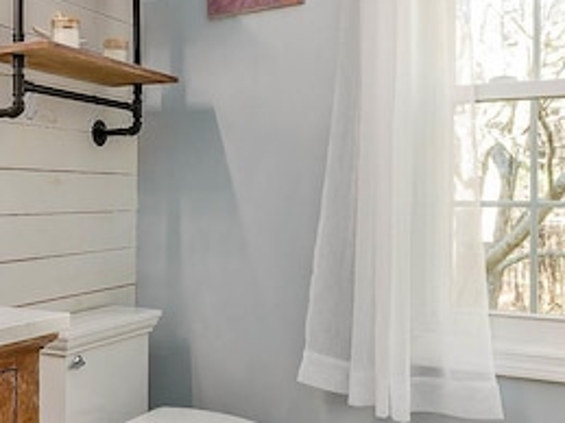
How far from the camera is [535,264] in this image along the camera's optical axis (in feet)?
7.26

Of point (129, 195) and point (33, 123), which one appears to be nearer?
point (33, 123)

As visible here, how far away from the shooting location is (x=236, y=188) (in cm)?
242

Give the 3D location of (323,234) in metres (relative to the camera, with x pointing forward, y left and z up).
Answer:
(2.21, -0.11, -0.06)

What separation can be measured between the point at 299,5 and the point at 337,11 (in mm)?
119

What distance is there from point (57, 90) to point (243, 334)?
0.94 metres

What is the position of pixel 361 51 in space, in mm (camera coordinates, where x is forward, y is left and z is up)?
(2162, -205, 434)

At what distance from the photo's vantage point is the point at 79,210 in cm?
228

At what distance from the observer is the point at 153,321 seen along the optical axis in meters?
2.31

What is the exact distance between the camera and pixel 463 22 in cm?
207

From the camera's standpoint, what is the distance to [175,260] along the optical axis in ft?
8.23

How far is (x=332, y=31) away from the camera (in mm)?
2302

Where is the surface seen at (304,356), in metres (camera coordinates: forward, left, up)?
(2.24, -0.05, -0.41)

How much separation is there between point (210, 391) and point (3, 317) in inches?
50.4

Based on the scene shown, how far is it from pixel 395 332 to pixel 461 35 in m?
0.78

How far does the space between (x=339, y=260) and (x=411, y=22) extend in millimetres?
659

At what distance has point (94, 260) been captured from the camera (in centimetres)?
235

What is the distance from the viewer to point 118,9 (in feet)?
8.08

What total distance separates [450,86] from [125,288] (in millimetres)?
1181

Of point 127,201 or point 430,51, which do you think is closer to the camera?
point 430,51
